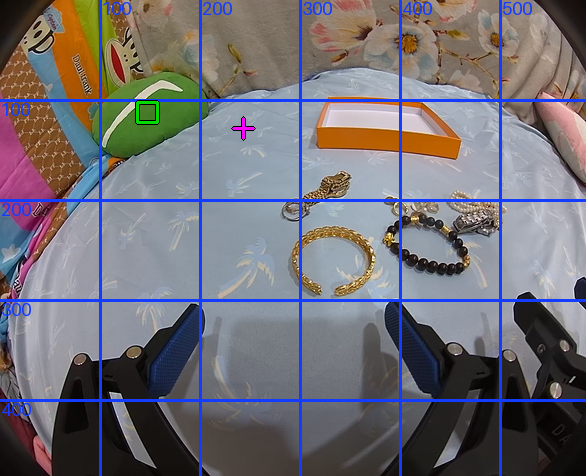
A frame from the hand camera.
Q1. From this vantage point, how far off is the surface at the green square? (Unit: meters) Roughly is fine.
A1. I'd estimate 0.44 metres.

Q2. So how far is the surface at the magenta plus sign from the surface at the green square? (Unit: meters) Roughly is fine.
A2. About 0.32 metres, straight-line.

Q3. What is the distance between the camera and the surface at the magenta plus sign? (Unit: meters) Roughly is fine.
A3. That's 0.40 metres.

